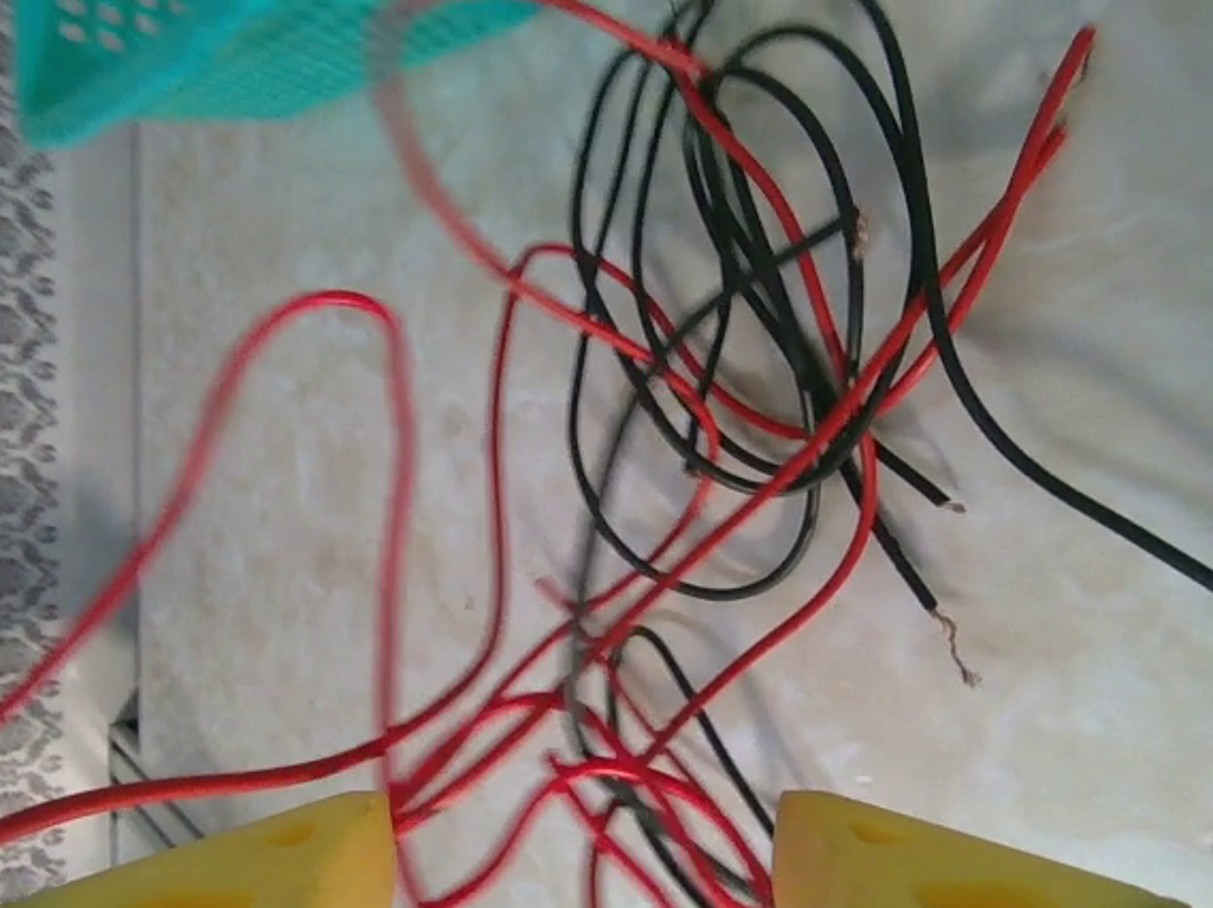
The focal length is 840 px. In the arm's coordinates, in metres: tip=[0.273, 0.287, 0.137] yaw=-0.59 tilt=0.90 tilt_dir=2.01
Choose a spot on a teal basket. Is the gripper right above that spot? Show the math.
Teal basket: at (239, 35)
Where the gripper would land: (1009, 668)
Offset right in the image ~ -0.148 m
Offset up in the image ~ 0.154 m
Image right, in the arm's axes = (cos(yaw), sin(yaw)) = (cos(-0.59), sin(-0.59)) = (0.831, -0.556)
Image up, in the arm's axes = (-sin(yaw), cos(yaw)) = (0.556, 0.831)
Move = offset right * image right + offset up * image up = -0.148 * (0.831, -0.556) + 0.154 * (0.556, 0.831) = (-0.037, 0.210) m
Goal = tip + move = (0.273, 0.287) + (-0.037, 0.210) = (0.236, 0.497) m
Distance to move = sqrt((-0.037)**2 + 0.210**2) = 0.213 m
Lined up (within 0.02 m)? 0.213 >= 0.02, so no
